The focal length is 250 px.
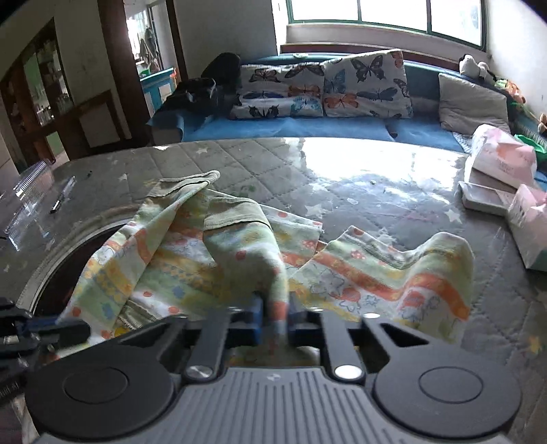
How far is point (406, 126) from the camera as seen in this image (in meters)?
1.230

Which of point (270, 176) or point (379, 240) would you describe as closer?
point (379, 240)

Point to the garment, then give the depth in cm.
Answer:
[393, 273], 17.7 cm

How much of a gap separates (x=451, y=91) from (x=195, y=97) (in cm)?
163.8

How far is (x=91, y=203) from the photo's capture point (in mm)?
328

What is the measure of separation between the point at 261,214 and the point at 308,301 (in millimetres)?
78

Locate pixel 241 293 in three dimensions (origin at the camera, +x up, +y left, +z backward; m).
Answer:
(-0.035, 0.021, -0.155)

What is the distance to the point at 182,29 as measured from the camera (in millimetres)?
1408

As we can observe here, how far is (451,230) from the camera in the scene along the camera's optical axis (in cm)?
21.1

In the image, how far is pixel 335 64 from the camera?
1.301m

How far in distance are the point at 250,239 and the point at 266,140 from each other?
0.268 metres

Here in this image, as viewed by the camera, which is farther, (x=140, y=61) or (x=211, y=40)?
(x=140, y=61)

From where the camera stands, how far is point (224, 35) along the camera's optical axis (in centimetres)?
143.5

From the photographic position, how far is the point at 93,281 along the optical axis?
0.172 metres

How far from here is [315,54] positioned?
147.2 cm

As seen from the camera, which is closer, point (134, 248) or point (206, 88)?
point (134, 248)

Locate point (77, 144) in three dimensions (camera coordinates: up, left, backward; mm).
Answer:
(1132, 2417, -2249)

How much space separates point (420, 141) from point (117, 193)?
132.8 centimetres
